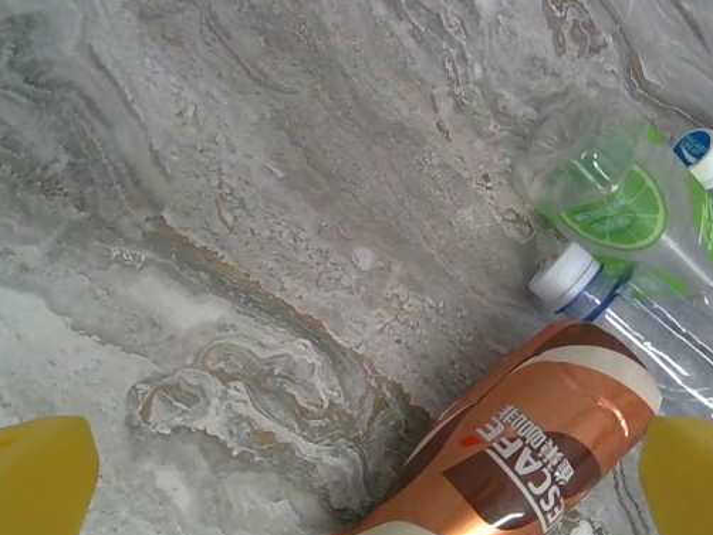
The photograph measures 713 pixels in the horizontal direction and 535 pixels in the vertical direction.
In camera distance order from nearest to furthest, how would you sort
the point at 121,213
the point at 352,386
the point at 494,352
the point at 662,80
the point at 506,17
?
1. the point at 121,213
2. the point at 352,386
3. the point at 494,352
4. the point at 506,17
5. the point at 662,80

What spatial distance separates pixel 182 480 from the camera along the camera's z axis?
0.201m

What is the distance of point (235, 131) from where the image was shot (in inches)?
8.96

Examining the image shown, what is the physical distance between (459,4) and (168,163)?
0.601ft

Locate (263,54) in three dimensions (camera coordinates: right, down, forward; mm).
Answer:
(-41, -93, 238)

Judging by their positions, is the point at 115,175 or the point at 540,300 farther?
the point at 540,300

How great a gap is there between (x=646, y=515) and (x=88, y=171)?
0.318 m

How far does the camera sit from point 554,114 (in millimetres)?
295

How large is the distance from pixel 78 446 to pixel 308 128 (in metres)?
0.178

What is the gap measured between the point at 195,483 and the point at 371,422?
0.241 feet

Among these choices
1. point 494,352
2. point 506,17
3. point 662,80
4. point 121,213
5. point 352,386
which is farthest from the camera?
point 662,80

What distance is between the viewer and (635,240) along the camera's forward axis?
0.260 m

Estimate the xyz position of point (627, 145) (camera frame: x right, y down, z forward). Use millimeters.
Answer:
(123, -56, 249)

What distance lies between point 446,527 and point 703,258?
17.8 centimetres

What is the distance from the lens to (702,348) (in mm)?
243

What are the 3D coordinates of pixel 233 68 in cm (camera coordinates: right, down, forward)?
(-5.2, -8.4, 23.1)

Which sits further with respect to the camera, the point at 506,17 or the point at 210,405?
the point at 506,17

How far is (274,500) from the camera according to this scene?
214 mm

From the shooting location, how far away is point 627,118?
9.96 inches

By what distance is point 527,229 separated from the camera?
0.292 m

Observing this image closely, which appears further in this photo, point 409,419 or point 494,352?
point 494,352

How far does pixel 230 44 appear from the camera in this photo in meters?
0.232

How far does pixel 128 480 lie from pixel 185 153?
12.0 centimetres
